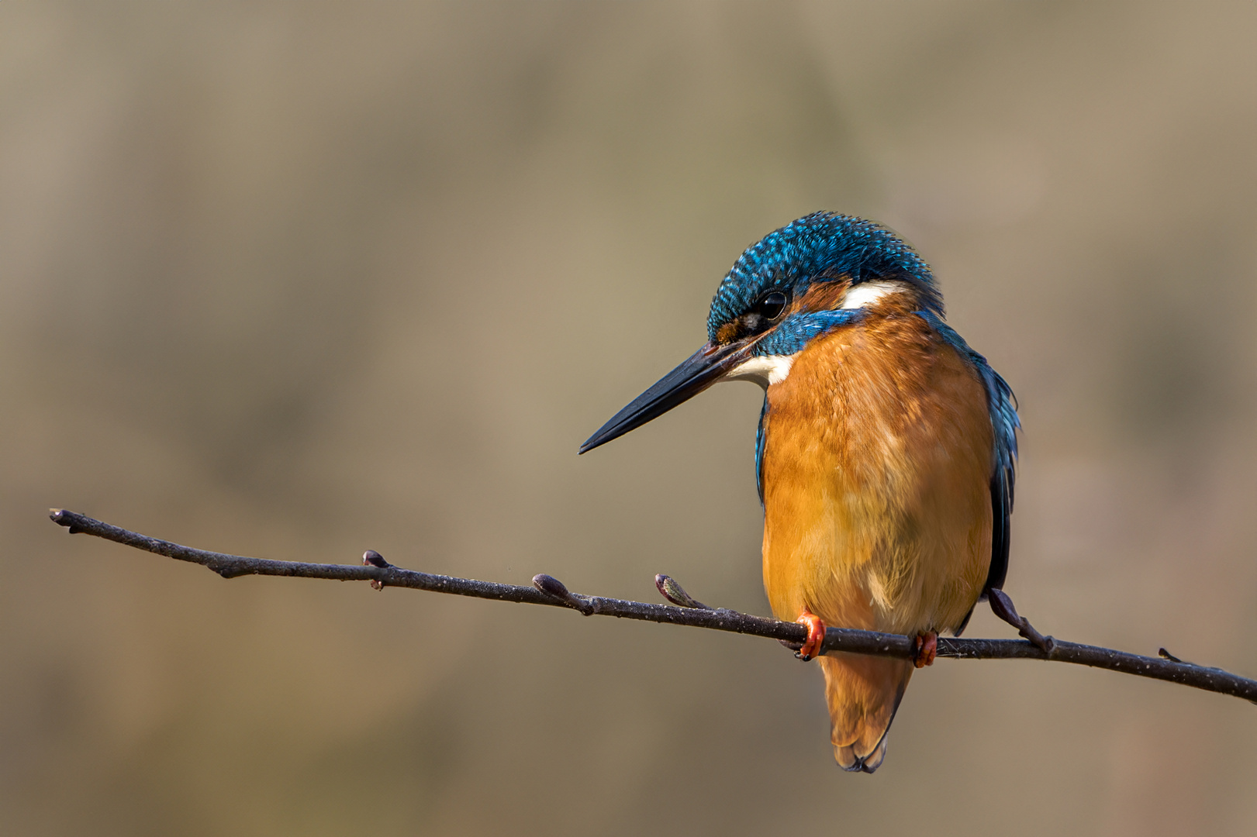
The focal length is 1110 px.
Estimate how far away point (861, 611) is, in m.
0.251
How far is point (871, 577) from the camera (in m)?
0.242
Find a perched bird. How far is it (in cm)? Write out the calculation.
Location: (860, 450)
Endpoints: (807, 216), (878, 763)
Size in the image = √((878 - 807)² + (763 - 216)²) = 552 px
True size ≈ 12.3 cm
Depth = focal length × true size / size in the image = 1110 × 12.3 / 552 = 24.7 cm
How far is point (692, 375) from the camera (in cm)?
25.9
